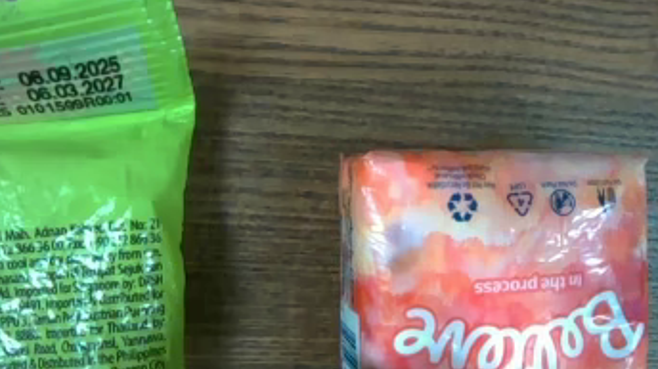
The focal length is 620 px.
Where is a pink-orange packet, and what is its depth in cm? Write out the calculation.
Pixel: (496, 236)
Edge pixels: (343, 336), (645, 336)
Apparent span = 645 − 343 = 302 px
Actual span ≈ 5.2 cm
Distance = focal length × actual span ÷ apparent span = 620 × 5.2 ÷ 302 = 10.7 cm
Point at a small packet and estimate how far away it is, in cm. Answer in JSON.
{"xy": [4, 109], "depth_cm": 9.5}
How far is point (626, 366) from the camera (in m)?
0.107
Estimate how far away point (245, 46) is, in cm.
11.9
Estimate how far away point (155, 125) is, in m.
0.105
